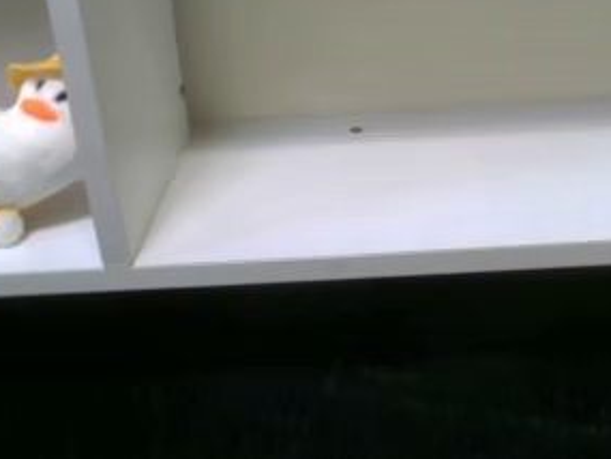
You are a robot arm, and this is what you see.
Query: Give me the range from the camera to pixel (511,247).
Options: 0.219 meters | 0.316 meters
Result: 0.316 meters
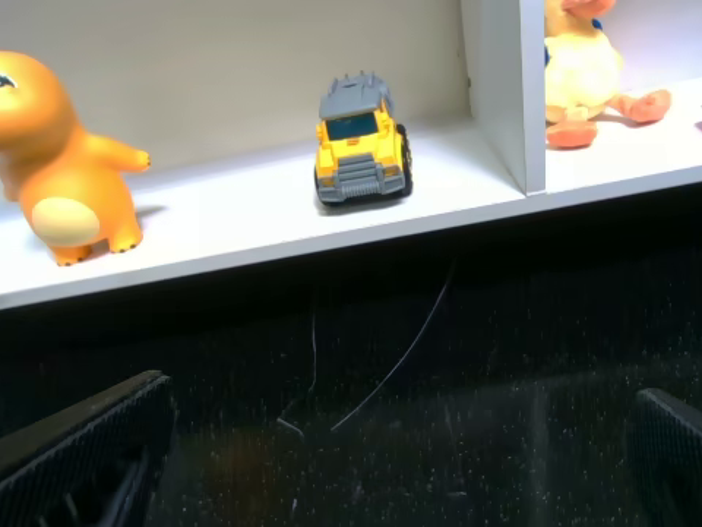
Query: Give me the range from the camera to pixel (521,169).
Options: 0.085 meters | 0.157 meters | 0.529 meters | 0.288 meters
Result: 0.288 meters
